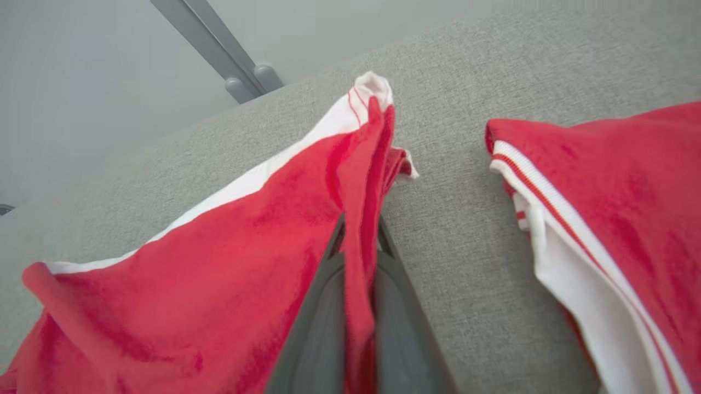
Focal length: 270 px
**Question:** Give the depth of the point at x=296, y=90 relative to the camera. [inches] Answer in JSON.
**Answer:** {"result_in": 10.1}

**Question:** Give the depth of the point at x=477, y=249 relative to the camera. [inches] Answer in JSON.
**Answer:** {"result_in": 5.6}

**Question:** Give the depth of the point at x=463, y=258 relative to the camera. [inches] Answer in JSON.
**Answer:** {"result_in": 5.6}

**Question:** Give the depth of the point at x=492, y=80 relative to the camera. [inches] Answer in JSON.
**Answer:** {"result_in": 7.6}

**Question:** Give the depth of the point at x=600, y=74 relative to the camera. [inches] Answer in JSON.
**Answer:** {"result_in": 6.7}

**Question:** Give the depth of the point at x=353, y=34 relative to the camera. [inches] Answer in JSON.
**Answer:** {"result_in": 19.5}

